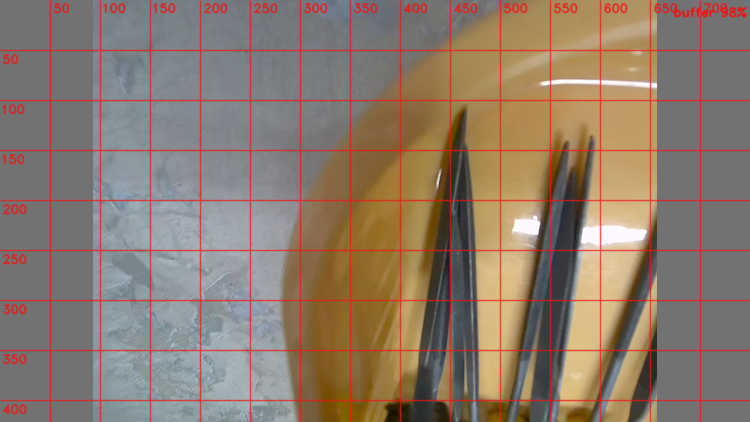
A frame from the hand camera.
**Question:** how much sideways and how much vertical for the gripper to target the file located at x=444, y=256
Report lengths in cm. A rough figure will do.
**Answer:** right by 1 and up by 3

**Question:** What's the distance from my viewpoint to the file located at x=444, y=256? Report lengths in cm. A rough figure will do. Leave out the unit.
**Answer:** 11

